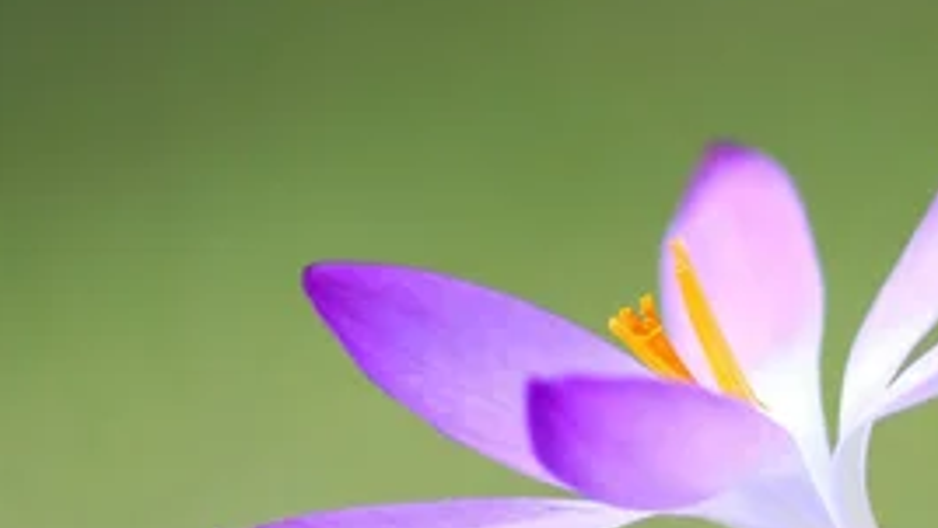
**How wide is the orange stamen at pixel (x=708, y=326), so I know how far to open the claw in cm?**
0.2 cm, roughly.

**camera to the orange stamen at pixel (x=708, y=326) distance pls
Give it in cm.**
28.3 cm from the camera.

